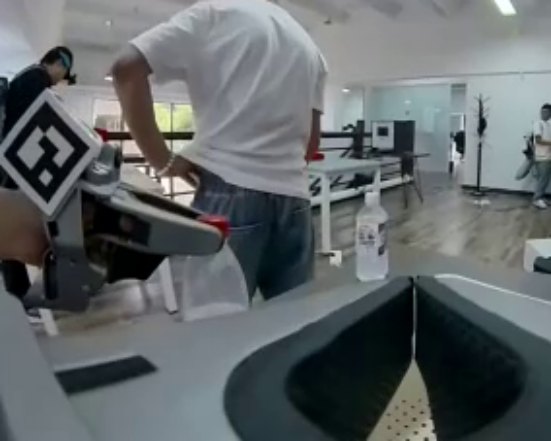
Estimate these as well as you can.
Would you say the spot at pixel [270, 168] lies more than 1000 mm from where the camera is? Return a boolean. false
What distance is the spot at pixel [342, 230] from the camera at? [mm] about 3231 mm
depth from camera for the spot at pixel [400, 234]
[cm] about 290.7 cm
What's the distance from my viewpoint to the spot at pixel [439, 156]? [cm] about 463.1 cm
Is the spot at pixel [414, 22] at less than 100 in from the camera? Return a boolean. false
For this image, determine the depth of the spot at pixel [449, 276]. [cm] about 35.9 cm
